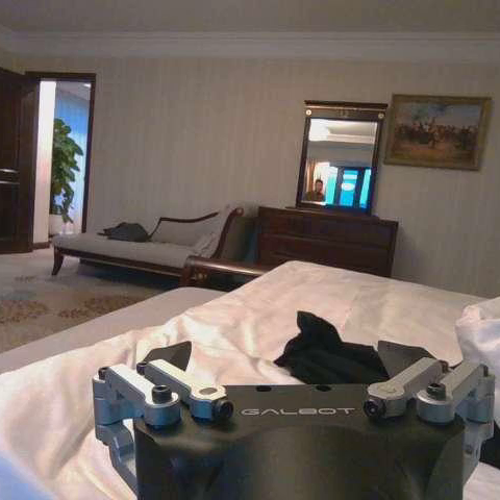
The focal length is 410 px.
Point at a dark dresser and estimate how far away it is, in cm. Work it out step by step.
Pixel: (357, 242)
Endpoints: (258, 234), (393, 247)
Size in pixels = √((393 - 258)² + (247 - 234)²) = 136 px
Real size ≈ 110.3 cm
Depth = focal length · real size / size in pixels = 410 · 110.3 / 136 = 332.5 cm
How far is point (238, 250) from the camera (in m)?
3.618
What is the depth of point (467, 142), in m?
3.470
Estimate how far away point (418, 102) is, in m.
3.542
